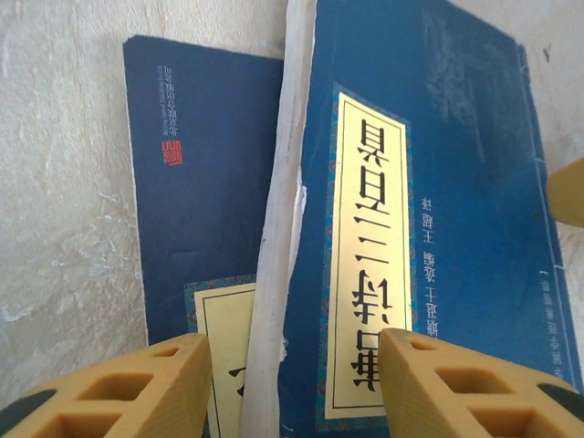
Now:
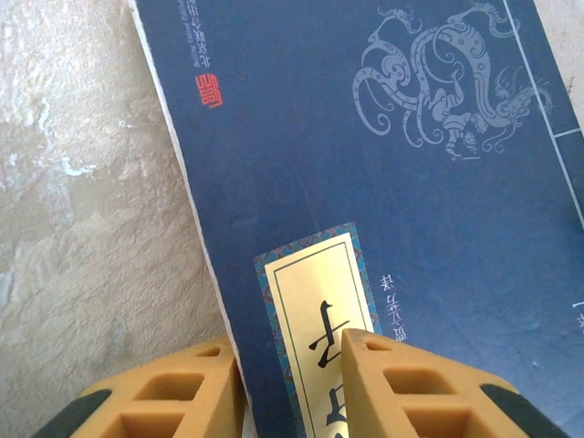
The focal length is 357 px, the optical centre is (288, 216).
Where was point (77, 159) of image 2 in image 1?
[16, 304]
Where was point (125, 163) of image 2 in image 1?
[61, 299]
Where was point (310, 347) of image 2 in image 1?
moved
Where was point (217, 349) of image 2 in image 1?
on the gripper
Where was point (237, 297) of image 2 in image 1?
moved
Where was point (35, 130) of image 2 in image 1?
out of view
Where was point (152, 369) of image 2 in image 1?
on the gripper
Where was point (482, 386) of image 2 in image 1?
on the gripper
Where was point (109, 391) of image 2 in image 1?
on the gripper
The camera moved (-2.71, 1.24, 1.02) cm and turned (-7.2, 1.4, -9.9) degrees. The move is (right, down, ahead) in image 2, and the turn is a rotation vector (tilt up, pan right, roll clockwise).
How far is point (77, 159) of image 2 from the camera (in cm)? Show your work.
Same point in image 1: (16, 304)
Lens distortion: small
Corrected for the turn = (16, 304) rotated by (7.2, -1.4, 9.9) degrees = (-1, 210)
Parallax in x = -1 − 77 = -78 px
Pixels from centre = -1 − 288 = -289 px
Depth = (focal length × move right − pixels from centre × move ahead) ÷ parallax = (357 × (-2.71) − (-289) × 1.02) ÷ (-78) = (-967.47 − (-294.78)) ÷ (-78) = -672.69 ÷ (-78) = 8.6 cm
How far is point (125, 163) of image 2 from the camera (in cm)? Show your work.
Same point in image 1: (61, 299)
Lens distortion: small
Corrected for the turn = (61, 299) rotated by (7.2, -1.4, 9.9) degrees = (45, 213)
Parallax in x = 45 − 125 = -80 px
Pixels from centre = 45 − 288 = -243 px
Depth = (focal length × move right − pixels from centre × move ahead) ÷ parallax = (357 × (-2.71) − (-243) × 1.02) ÷ (-80) = (-967.47 − (-247.86)) ÷ (-80) = -719.61 ÷ (-80) = 9.0 cm
